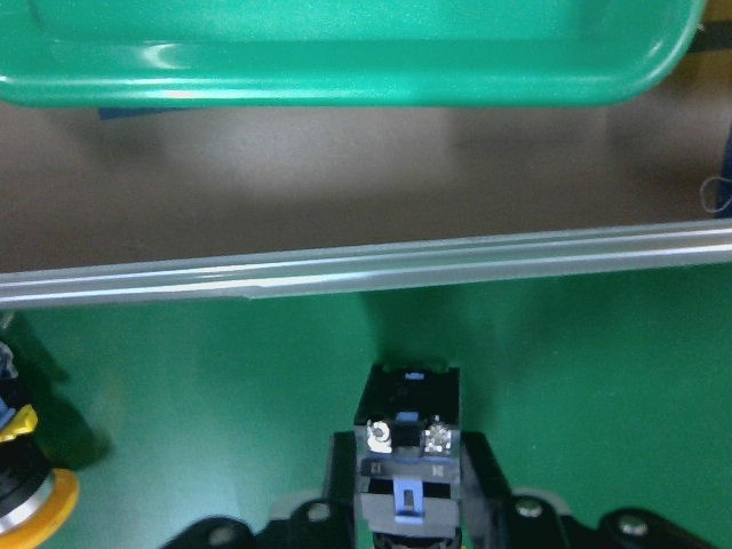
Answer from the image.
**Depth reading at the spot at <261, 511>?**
From the look of it, the spot at <261, 511> is 205 mm from the camera.

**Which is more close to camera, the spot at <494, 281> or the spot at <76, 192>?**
The nearer to the camera, of the spot at <494, 281> and the spot at <76, 192>, is the spot at <494, 281>.

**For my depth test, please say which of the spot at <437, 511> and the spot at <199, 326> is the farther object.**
Depth comparison of the spot at <437, 511> and the spot at <199, 326>: the farther is the spot at <199, 326>.

